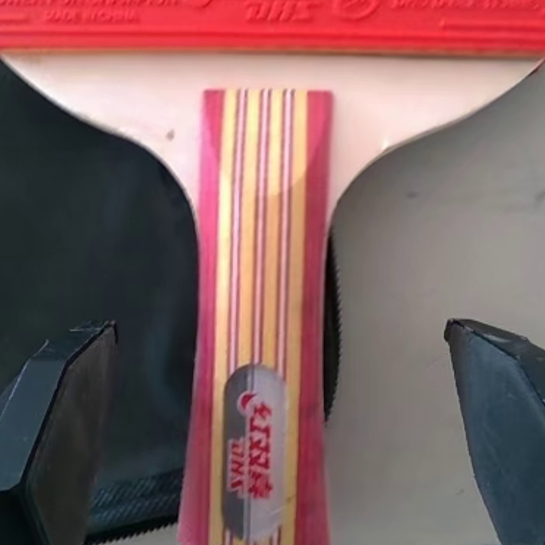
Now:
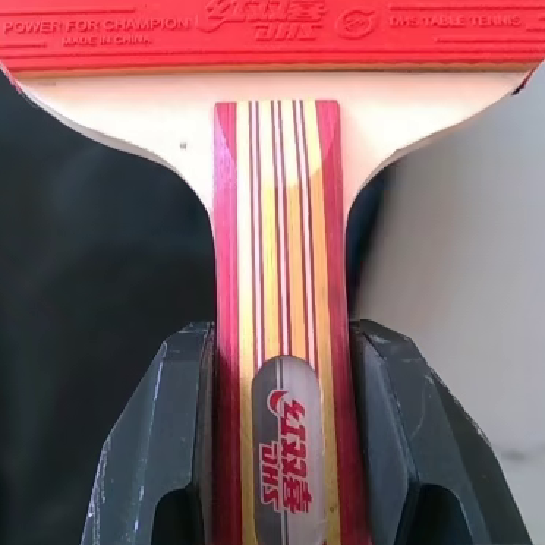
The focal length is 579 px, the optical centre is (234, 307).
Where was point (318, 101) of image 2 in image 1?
moved
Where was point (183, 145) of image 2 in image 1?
moved
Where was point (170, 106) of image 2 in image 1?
moved
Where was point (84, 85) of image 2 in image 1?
moved
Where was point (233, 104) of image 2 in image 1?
moved
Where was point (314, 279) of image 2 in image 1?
moved
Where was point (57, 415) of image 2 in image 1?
out of view
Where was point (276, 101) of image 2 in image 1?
moved
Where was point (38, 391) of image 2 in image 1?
out of view
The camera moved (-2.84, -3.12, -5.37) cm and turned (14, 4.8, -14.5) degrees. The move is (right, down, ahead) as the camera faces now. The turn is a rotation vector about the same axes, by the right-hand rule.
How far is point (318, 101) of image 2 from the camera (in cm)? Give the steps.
Match in image 1: it moved, so can't triangulate
Estimated depth ≈ 11.3 cm
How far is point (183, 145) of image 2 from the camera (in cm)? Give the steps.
Match in image 1: it moved, so can't triangulate
Estimated depth ≈ 11.7 cm
